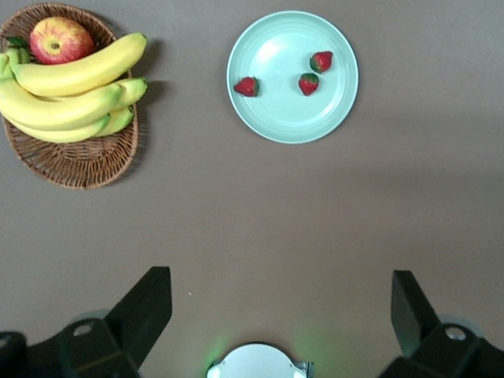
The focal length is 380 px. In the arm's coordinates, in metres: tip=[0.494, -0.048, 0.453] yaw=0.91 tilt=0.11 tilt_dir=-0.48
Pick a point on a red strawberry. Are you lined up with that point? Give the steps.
Red strawberry: at (309, 81)
Going straight down, the gripper lands at: (293, 134)
Error right in the picture ≈ 0.027 m
Error up in the picture ≈ 0.083 m
Picture right, in the arm's axes = (cos(yaw), sin(yaw)) = (cos(0.91), sin(0.91)) = (0.614, 0.790)
Picture up, in the arm's axes = (-sin(yaw), cos(yaw)) = (-0.790, 0.614)
Move = error right × picture right + error up × picture up = 0.027 × (0.614, 0.790) + 0.083 × (-0.790, 0.614) = (-0.049, 0.072) m
New position = tip + move = (0.494, -0.048) + (-0.049, 0.072) = (0.445, 0.024) m
Distance to move = √((-0.049)² + 0.072²) = 0.087 m
Lined up (within 0.02 m)? 0.087 ≥ 0.02, so no
